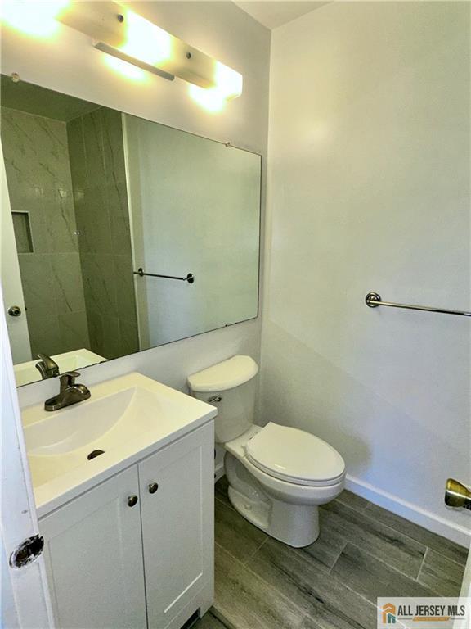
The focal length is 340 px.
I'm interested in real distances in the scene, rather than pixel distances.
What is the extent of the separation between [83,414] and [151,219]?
2.80ft

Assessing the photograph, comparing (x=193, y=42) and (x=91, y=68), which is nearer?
(x=91, y=68)

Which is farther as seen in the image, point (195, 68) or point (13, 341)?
point (195, 68)

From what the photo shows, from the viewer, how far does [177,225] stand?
62.7 inches

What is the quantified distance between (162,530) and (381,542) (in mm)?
1150

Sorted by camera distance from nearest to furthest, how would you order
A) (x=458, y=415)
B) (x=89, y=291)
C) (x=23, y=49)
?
(x=23, y=49), (x=89, y=291), (x=458, y=415)

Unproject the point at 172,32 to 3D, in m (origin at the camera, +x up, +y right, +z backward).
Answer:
(1.10, -0.25, -1.31)

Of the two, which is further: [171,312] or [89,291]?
[171,312]

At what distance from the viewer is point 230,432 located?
169cm

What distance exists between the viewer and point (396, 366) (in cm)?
161

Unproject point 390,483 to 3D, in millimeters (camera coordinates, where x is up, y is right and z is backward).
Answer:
(-876, 804, -1739)

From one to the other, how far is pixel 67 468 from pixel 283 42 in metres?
2.11

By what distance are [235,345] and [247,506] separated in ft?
2.76

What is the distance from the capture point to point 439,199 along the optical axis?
1.39 metres

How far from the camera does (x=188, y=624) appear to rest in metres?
1.23

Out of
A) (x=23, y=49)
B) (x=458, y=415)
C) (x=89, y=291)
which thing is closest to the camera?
(x=23, y=49)

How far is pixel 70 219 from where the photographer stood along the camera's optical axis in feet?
3.79

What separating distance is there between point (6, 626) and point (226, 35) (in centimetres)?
202

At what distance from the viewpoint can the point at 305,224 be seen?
180 centimetres

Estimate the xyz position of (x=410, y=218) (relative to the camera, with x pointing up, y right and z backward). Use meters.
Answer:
(0.42, 0.77, -1.47)

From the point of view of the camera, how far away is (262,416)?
7.27 feet

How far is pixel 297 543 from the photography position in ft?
5.07

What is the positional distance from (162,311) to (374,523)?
1491mm
